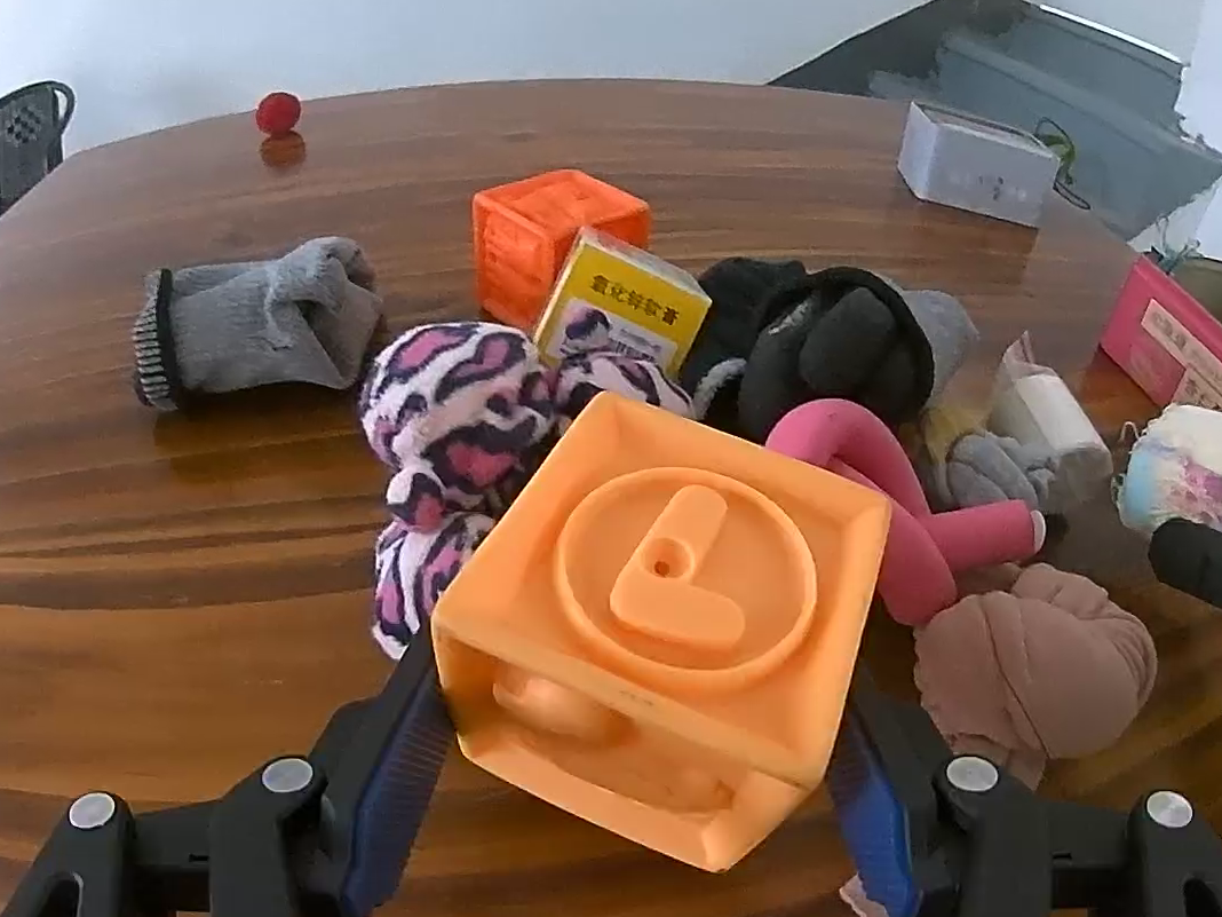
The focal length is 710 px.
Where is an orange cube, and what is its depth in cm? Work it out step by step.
Position in the image: (648, 642)
Endpoints: (473, 556), (844, 700)
Size in the image = sqrt((844 - 473)**2 + (700 - 556)**2) = 398 px
Real size ~ 5.2 cm
Distance from the camera = focal length * real size / size in the image = 710 * 5.2 / 398 = 9.3 cm
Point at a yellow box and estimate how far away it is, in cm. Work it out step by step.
Position in the image: (616, 291)
Endpoints: (554, 288), (687, 346)
Size in the image = sqrt((687 - 554)**2 + (346 - 288)**2) = 145 px
Real size ~ 4.4 cm
Distance from the camera = focal length * real size / size in the image = 710 * 4.4 / 145 = 21.5 cm
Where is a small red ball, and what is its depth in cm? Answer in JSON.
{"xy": [278, 110], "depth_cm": 48.9}
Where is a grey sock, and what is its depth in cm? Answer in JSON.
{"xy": [298, 317], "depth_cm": 21.9}
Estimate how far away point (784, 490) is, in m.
0.11
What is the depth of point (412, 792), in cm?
8.3
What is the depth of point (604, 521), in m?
0.10
